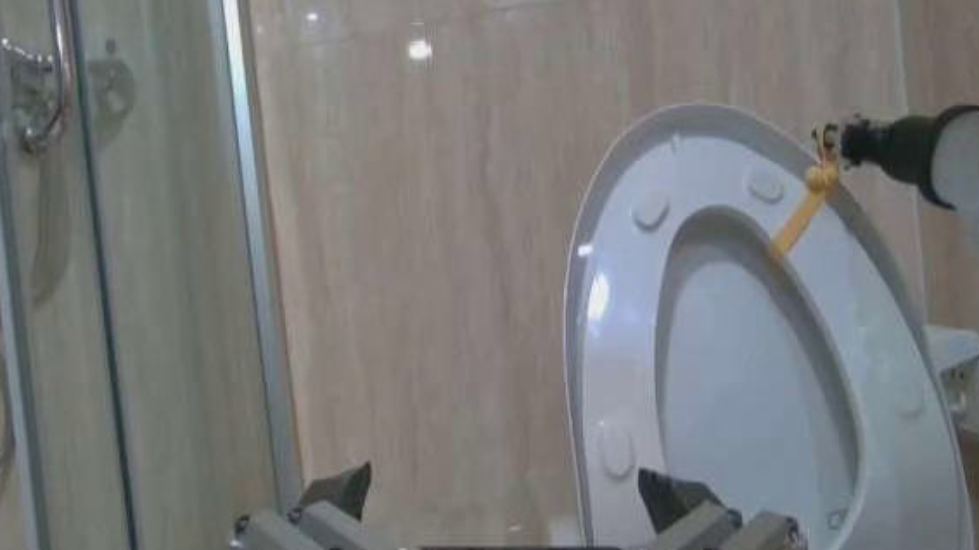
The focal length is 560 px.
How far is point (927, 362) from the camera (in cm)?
57.3
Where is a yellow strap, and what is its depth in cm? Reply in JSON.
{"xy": [822, 177], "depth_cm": 61.6}
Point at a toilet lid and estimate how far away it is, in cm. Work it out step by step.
Pixel: (739, 369)
Opposite edges: (568, 387), (922, 345)
Size in pixels = √((922 − 568)² + (387 − 345)²) = 356 px
Actual size ≈ 37.2 cm
Depth = focal length × actual size / size in pixels = 560 × 37.2 / 356 = 58.5 cm
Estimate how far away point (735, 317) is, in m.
0.654
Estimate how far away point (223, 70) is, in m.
0.853
